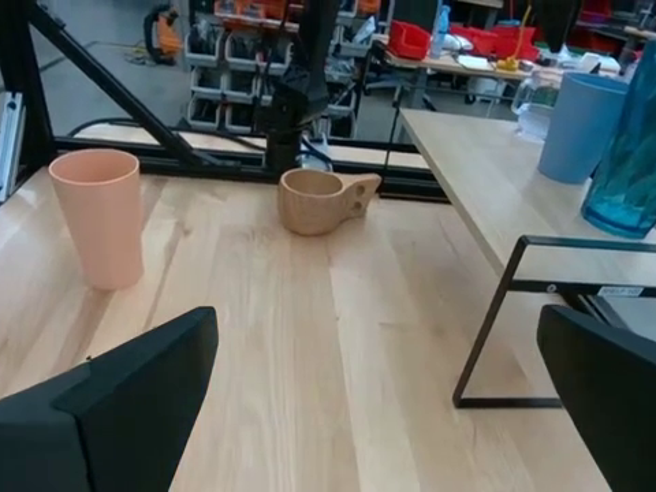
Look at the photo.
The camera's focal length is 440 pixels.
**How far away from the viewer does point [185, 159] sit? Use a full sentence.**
Seen from the camera, point [185, 159] lies at a depth of 68.1cm.

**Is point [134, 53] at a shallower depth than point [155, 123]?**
No

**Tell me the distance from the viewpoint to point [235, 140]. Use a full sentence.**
The range from the camera to point [235, 140] is 81.8cm.

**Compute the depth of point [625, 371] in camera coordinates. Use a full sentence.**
The distance from the camera to point [625, 371] is 7.7cm.

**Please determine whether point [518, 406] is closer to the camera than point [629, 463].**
No

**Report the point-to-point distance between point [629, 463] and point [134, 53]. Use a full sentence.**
The direct distance between point [629, 463] and point [134, 53] works out to 492.6cm.

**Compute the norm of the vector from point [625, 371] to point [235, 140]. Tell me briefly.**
Straight-line distance, point [625, 371] to point [235, 140]: 80.4cm.

